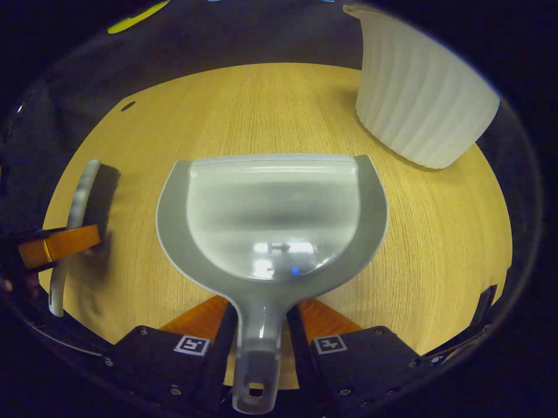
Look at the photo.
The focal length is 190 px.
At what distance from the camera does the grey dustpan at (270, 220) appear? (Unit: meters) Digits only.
0.157
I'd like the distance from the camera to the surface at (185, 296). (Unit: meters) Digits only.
0.136
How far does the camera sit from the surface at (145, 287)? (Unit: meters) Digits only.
0.136
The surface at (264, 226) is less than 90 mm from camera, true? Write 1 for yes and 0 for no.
0
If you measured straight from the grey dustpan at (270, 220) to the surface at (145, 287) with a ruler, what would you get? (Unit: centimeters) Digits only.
15.1
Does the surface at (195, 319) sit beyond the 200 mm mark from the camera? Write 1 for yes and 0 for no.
0
